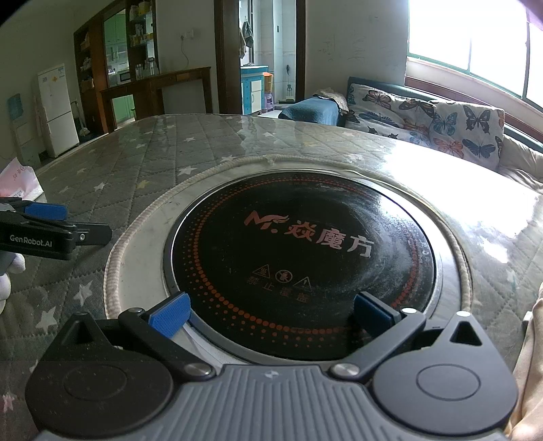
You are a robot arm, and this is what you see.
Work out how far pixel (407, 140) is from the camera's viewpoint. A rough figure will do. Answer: 125 centimetres.
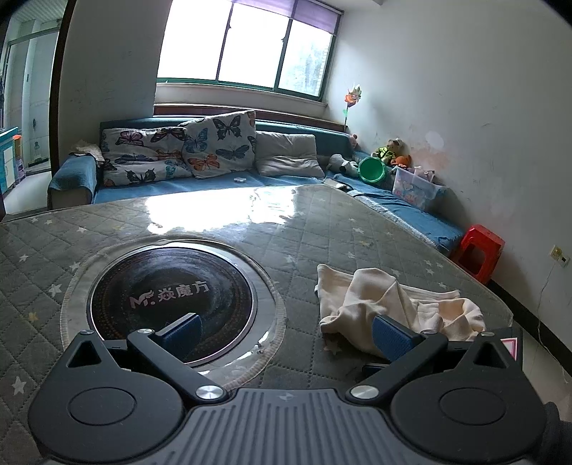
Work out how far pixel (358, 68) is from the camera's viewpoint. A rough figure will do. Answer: 234 centimetres.
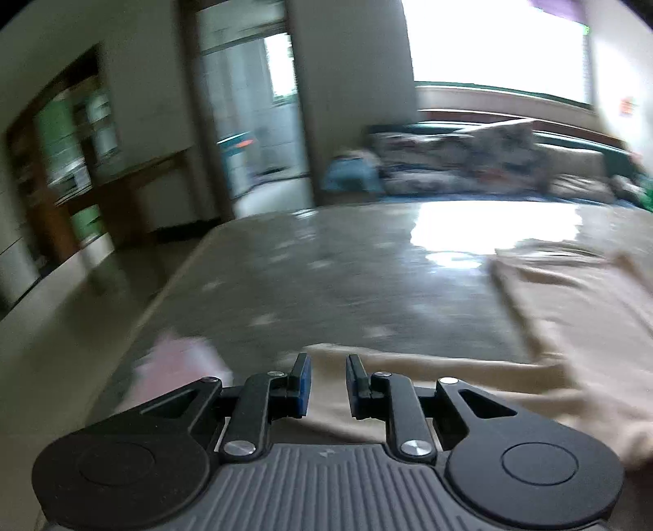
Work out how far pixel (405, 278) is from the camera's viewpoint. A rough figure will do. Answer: 37 centimetres.
